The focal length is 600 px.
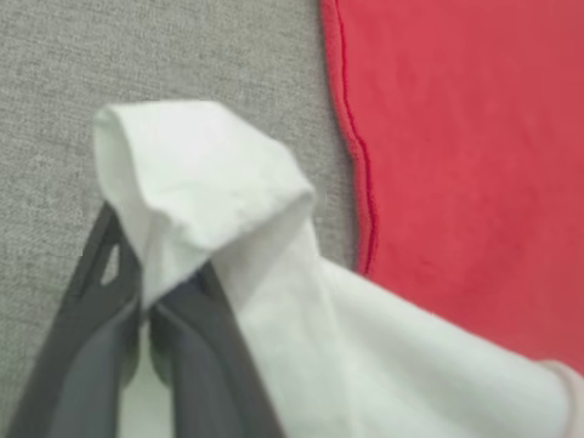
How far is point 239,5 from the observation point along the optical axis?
204 mm

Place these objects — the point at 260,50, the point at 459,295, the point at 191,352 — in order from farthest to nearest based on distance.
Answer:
the point at 260,50 → the point at 459,295 → the point at 191,352

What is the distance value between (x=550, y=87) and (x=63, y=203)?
0.207 meters

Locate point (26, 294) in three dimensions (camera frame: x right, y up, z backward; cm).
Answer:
(-5.6, -1.7, -12.0)

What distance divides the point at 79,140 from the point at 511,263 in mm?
127

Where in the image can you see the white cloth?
(193, 177)

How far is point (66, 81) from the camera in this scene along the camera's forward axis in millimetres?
152

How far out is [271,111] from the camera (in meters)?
0.183

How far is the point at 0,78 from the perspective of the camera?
142mm

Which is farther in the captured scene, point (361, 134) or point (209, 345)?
point (361, 134)

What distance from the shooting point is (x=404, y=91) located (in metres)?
0.212

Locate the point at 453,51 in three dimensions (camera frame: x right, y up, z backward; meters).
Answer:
(0.059, 0.064, -0.244)

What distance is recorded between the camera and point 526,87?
10.08 inches

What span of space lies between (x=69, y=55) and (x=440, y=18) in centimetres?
15.7

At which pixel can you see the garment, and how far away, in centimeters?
(498, 115), 23.2 centimeters

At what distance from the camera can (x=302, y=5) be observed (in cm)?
22.1

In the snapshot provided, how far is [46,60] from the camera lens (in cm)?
15.2

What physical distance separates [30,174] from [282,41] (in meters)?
0.104
